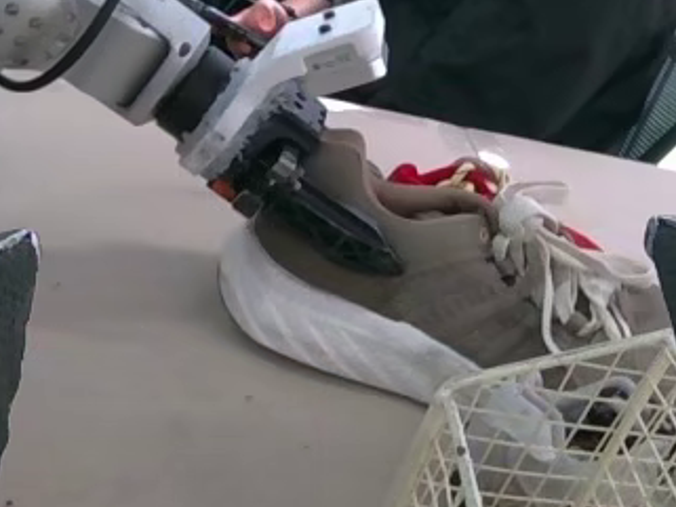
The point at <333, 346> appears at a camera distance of 0.405 m.
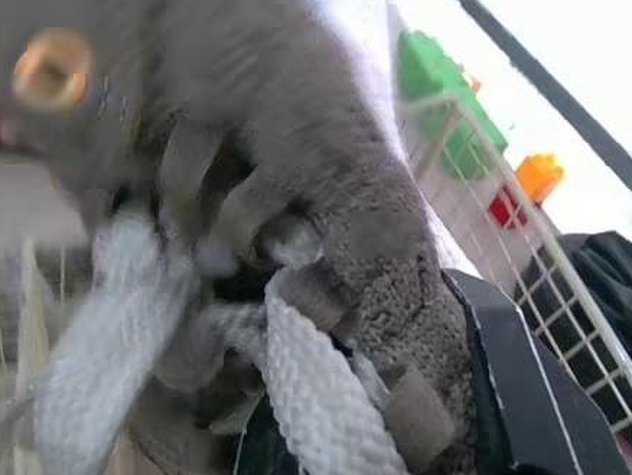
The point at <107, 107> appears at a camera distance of 0.077 m.
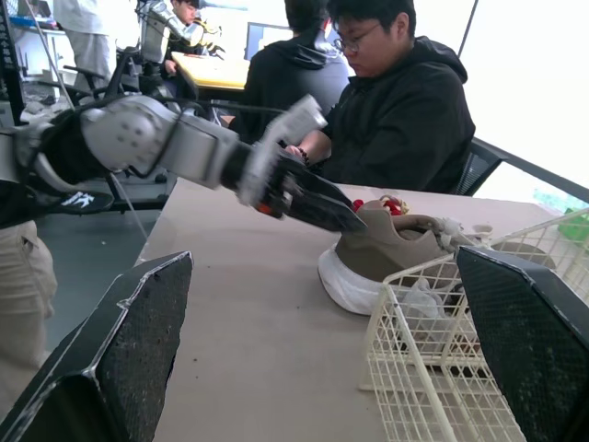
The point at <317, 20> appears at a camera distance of 1.085 m.
